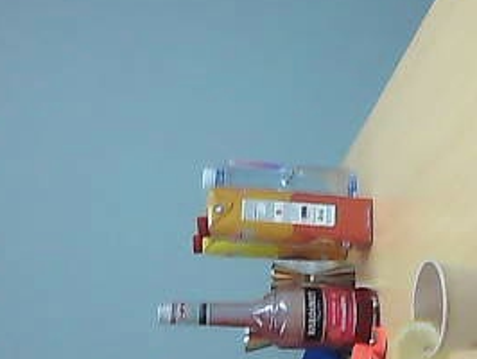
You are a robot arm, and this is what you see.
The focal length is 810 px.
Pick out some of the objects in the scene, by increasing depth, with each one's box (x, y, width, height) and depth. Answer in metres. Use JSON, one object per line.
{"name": "clear plastic bottle", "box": [158, 285, 220, 63], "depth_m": 1.065}
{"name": "clear plastic bottle", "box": [203, 160, 156, 36], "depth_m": 1.136}
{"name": "yellow bottle", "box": [194, 235, 154, 27], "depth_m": 1.140}

